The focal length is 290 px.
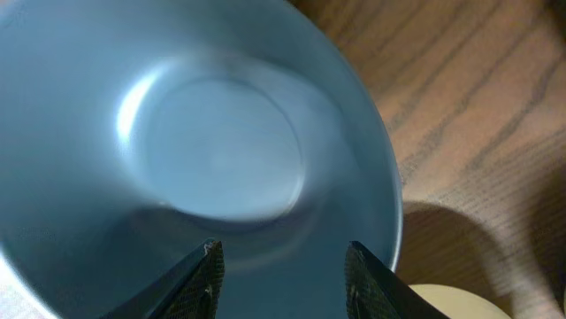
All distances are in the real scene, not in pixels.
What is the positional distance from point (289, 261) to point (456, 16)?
0.458 feet

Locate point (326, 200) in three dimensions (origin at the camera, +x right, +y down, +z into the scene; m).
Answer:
(0.023, 0.021, 0.144)

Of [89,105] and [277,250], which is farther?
[277,250]

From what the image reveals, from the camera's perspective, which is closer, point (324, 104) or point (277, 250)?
point (324, 104)

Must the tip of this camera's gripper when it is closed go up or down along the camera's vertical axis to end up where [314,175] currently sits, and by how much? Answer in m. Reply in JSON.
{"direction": "up", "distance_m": 0.026}

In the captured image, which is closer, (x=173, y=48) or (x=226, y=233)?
(x=173, y=48)

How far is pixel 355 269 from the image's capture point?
81 mm

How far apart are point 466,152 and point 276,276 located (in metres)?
0.115

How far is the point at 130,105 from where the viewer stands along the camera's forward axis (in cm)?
15.0

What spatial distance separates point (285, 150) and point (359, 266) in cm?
8.0

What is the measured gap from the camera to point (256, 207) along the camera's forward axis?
161 mm

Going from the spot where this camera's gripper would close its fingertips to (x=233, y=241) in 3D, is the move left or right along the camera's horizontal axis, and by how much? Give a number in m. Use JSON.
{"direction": "left", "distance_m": 0.028}

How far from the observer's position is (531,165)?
0.439ft

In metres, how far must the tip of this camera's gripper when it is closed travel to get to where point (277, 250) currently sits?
0.068

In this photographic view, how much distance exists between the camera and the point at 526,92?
12.5 cm

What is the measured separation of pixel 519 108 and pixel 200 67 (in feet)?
0.487

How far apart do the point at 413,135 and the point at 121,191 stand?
6.30 inches

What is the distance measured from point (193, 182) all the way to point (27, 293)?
8.6 cm

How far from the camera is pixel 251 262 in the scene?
0.164 m

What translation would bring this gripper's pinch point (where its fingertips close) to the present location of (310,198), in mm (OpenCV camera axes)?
(16, -14, 56)

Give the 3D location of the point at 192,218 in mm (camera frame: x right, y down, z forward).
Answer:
(-52, 36, 171)

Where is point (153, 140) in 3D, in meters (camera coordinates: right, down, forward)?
(-0.070, -0.010, 0.159)

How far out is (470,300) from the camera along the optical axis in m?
0.156

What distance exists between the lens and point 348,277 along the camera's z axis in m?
0.090

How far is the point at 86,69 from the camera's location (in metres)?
0.127
